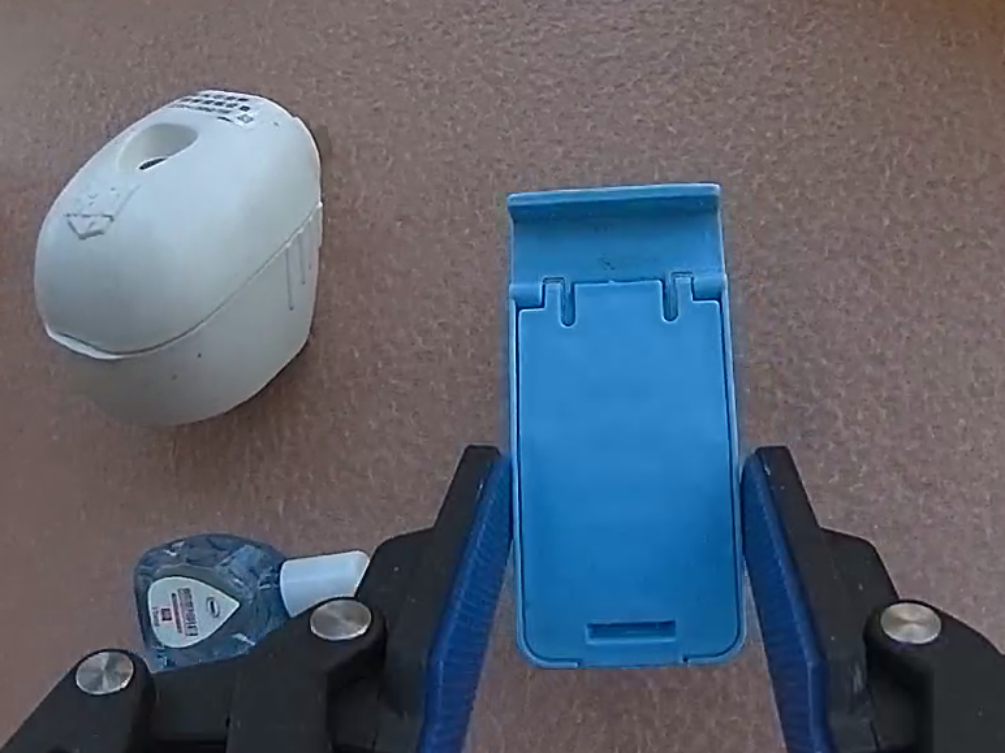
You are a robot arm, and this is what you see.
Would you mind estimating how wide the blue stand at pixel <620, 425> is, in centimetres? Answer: I'd estimate 3.5 centimetres.
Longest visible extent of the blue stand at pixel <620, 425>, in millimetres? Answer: It comes to about 76 millimetres.
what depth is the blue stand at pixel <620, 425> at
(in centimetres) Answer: 12.1 centimetres or so.
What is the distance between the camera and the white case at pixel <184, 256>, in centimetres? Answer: It's 12.7 centimetres away.
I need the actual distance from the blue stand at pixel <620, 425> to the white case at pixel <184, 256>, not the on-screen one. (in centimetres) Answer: 8.1 centimetres
